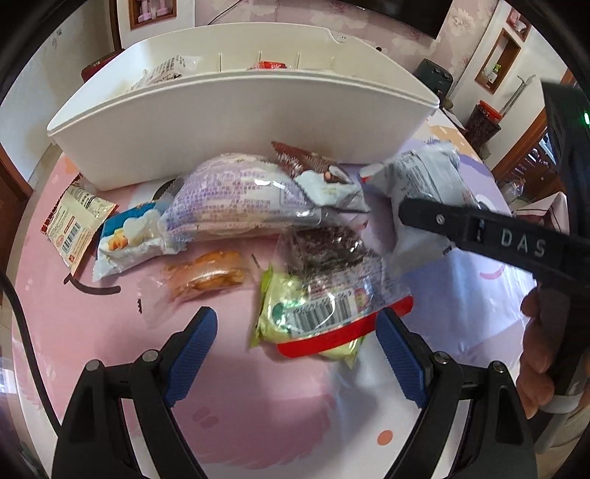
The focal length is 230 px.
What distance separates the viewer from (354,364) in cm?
12.1

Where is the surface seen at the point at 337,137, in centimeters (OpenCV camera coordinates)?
(3.3, -8.3, 15.1)

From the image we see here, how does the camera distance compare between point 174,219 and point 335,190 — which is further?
point 335,190

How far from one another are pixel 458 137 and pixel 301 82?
1.156 feet

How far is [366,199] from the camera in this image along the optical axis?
0.577 feet

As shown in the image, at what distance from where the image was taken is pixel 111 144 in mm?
103

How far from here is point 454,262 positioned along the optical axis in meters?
0.164

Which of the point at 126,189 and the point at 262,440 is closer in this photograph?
the point at 262,440

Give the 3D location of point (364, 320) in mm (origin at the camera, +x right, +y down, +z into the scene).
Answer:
(39, 38, 114)

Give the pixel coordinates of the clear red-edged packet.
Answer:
(332, 291)

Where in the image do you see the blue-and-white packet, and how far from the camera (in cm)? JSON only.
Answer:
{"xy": [125, 240], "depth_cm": 10.8}

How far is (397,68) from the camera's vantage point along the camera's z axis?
15.6 cm

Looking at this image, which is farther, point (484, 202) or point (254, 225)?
point (484, 202)

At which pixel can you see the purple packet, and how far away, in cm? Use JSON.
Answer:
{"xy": [236, 199], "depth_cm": 10.5}

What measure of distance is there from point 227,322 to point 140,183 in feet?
0.444

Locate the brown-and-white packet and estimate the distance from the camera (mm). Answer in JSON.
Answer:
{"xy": [321, 173], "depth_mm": 125}

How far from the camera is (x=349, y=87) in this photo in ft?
0.356

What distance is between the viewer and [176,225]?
3.98 inches

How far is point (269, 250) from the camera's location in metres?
0.142

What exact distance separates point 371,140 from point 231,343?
0.175 metres

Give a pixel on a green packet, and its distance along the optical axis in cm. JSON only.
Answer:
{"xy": [273, 313], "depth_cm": 11.0}

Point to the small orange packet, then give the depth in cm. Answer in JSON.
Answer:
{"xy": [207, 276], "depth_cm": 11.5}

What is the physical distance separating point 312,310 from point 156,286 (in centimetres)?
9.7
